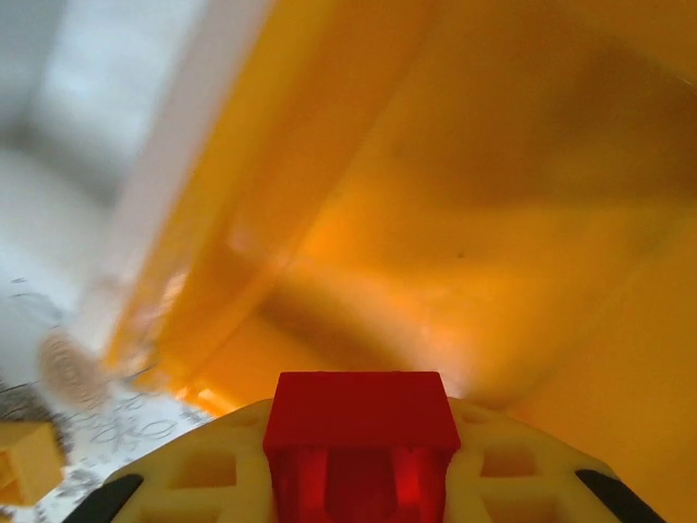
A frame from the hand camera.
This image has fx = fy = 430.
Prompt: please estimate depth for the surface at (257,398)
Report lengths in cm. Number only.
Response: 13.3

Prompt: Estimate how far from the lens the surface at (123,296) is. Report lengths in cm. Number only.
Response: 18.3

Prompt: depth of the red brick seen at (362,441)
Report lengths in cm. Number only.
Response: 6.9

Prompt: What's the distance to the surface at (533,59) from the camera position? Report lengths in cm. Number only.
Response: 12.7

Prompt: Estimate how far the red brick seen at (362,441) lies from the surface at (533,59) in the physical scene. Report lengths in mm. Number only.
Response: 119

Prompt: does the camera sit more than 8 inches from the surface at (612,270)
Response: no

